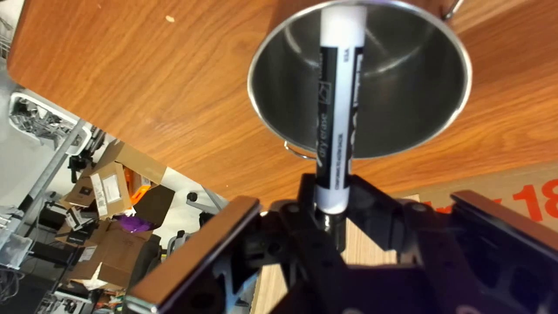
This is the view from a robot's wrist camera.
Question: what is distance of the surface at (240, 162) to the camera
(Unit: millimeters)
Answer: It's 349 millimeters away.

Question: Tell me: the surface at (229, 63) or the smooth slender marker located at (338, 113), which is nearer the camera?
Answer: Closer: the smooth slender marker located at (338, 113)

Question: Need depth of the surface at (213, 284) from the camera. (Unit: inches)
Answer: Close to 3.5 inches.

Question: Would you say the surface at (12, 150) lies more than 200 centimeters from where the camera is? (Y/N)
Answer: N

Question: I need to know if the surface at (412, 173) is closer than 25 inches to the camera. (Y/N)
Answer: Y

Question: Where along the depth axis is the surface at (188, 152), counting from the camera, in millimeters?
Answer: It's roughly 353 millimeters from the lens.

